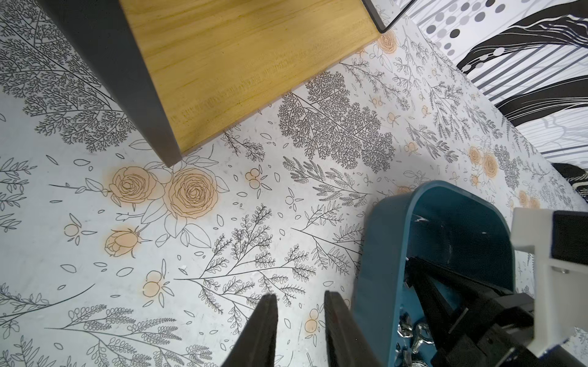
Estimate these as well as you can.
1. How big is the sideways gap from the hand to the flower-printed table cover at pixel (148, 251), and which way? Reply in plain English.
The lateral move that lines the hand up with the flower-printed table cover at pixel (148, 251) is 4.3 inches to the left.
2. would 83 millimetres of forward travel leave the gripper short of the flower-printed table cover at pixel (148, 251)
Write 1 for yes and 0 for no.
0
